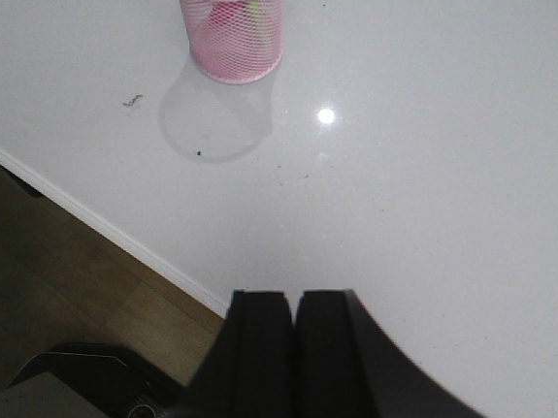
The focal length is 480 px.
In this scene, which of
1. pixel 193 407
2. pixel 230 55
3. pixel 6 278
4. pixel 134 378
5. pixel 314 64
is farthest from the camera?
pixel 6 278

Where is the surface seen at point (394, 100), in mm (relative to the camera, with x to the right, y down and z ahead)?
(98, -92, 403)

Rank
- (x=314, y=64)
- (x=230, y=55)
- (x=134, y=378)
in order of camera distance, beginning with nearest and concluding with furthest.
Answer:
(x=230, y=55)
(x=314, y=64)
(x=134, y=378)

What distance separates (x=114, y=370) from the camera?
1075 mm

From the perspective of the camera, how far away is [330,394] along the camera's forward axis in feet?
0.273

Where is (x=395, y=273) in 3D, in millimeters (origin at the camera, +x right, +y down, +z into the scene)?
(85, 47, 349)

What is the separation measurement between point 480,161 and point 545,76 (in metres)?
0.108

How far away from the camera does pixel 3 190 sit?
124.7 cm

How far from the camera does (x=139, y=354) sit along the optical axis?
43.30 inches

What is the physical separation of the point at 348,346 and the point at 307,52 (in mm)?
364

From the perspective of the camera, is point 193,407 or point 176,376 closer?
point 193,407

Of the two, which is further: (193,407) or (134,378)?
(134,378)

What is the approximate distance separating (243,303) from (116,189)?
290 millimetres

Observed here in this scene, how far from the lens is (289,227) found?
36.1 cm

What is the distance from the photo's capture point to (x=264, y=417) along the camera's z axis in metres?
0.075

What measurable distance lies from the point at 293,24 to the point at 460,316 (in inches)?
11.18

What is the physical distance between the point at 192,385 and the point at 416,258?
0.961 feet

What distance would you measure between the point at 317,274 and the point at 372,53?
0.206 meters

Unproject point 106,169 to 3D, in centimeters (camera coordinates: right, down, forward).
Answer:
(-13.5, -3.1, 37.8)

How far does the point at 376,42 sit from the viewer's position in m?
0.425

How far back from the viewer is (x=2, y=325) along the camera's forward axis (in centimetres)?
112.6

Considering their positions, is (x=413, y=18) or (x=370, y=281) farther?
(x=413, y=18)

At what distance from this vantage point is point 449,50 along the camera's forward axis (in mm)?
422
